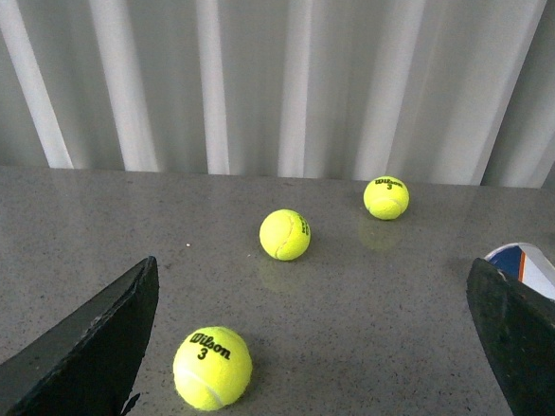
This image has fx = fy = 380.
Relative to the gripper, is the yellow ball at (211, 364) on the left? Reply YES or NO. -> YES
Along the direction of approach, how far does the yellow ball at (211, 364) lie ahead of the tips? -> Roughly 4.8 inches.
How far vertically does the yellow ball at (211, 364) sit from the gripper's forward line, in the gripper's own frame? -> 8.2 inches down in the wrist view.
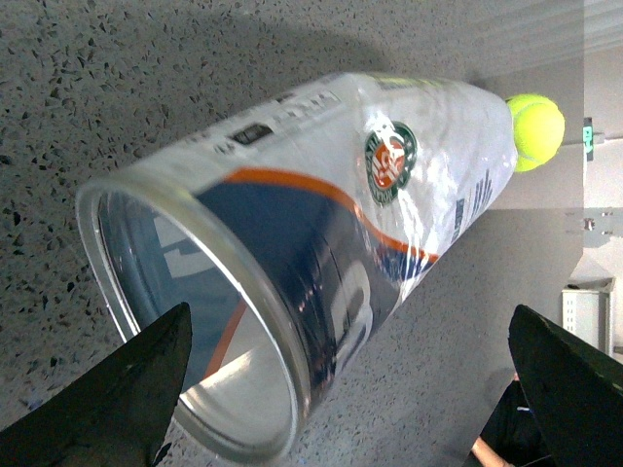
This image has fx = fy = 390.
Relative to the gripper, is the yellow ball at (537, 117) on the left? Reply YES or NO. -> NO
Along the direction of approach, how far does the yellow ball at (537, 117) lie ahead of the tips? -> Roughly 10.2 inches.
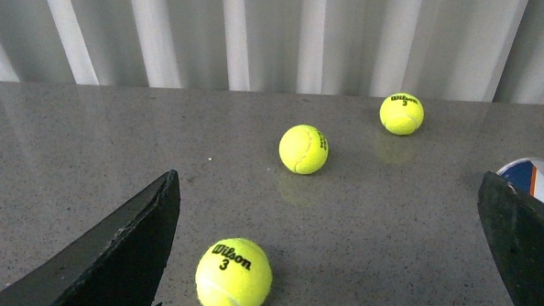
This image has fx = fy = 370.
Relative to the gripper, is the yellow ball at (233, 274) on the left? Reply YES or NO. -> YES
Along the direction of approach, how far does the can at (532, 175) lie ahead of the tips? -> Roughly 7.4 inches.
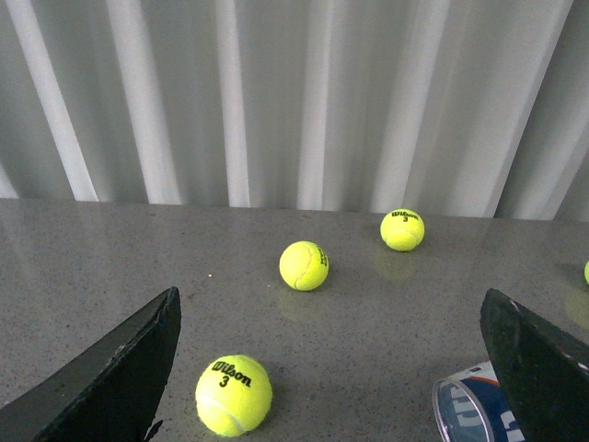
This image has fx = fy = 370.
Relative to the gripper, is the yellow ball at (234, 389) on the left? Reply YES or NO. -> YES
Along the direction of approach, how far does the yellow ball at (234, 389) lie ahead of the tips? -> Roughly 4.9 inches.
